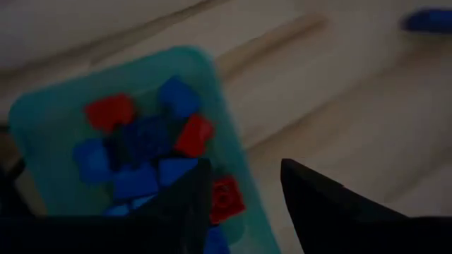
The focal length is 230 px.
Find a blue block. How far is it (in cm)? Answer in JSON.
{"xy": [178, 97], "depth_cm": 18.1}
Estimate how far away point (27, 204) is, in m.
0.19
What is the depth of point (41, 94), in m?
0.14
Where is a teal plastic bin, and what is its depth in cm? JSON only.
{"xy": [51, 126], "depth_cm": 17.3}
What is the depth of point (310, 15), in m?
0.24
